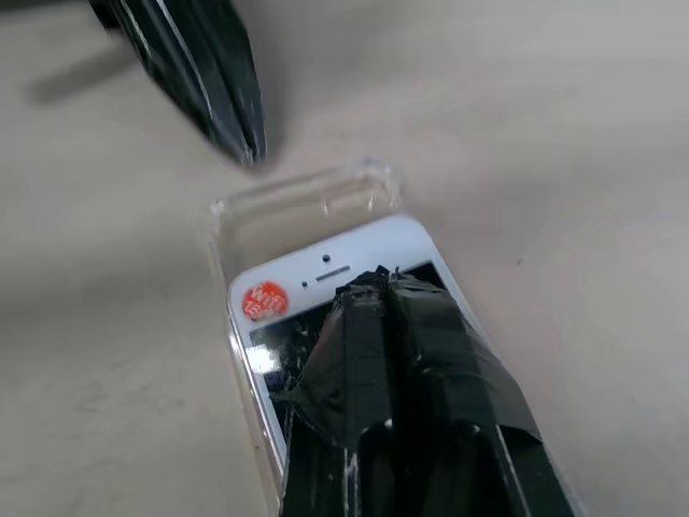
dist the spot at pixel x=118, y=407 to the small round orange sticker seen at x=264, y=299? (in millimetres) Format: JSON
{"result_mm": 46}
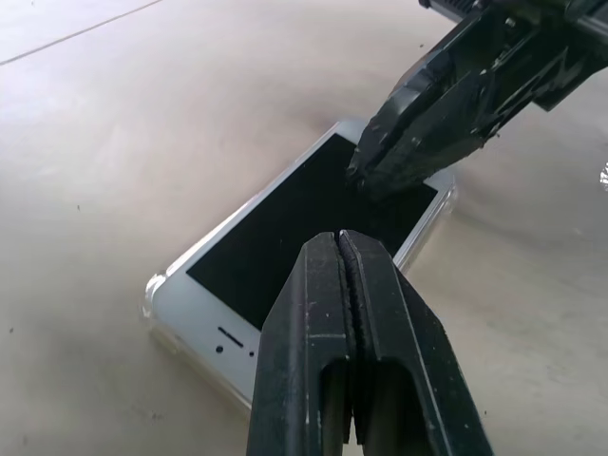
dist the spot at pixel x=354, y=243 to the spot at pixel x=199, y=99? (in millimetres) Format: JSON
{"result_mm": 133}
